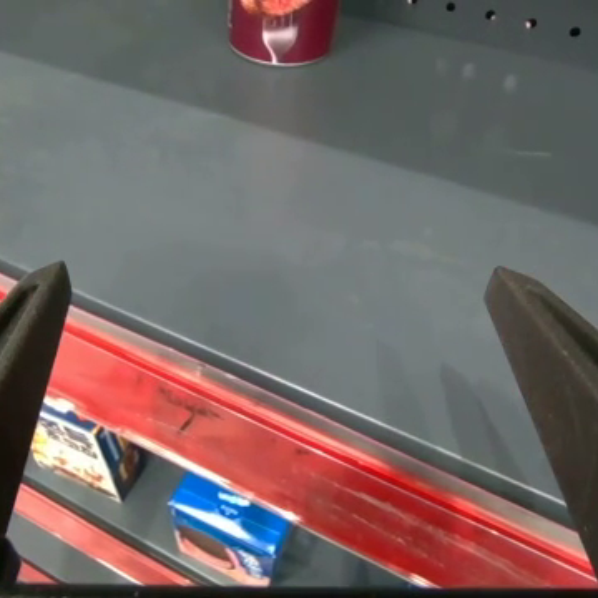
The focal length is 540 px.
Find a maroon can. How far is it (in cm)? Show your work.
Location: (281, 27)
Endpoints: (230, 33), (333, 33)
Size in the image = 333 − 230 = 103 px
Real size ≈ 6.8 cm
Distance = focal length × real size ÷ size in the image = 540 × 6.8 ÷ 103 = 35.7 cm
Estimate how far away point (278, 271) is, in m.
0.23
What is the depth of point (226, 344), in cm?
20.9
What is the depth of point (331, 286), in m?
0.23
